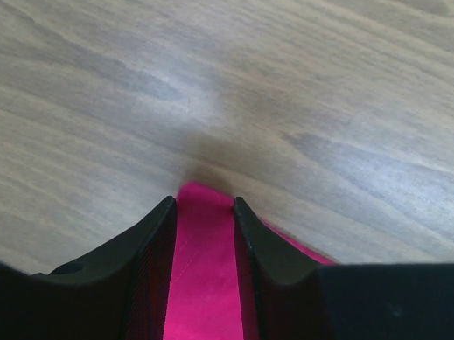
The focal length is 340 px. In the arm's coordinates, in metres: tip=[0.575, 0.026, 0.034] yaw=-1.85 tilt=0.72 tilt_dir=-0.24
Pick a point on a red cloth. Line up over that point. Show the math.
Red cloth: at (204, 322)
Where the gripper would land: (204, 199)
Offset right in the image: about -0.001 m
Offset up in the image: about -0.064 m
Image right, in the arm's axes = (cos(yaw), sin(yaw)) = (cos(-1.85), sin(-1.85)) = (-0.276, -0.961)
Image up, in the arm's axes = (-sin(yaw), cos(yaw)) = (0.961, -0.276)
Move = offset right * image right + offset up * image up = -0.001 * (-0.276, -0.961) + (-0.064) * (0.961, -0.276) = (-0.061, 0.019) m
Goal = tip + move = (0.575, 0.026) + (-0.061, 0.019) = (0.514, 0.045) m
Length of the move = sqrt((-0.061)^2 + 0.019^2) = 0.064 m
Lined up already (within 0.02 m)? 0.064 >= 0.02, so no
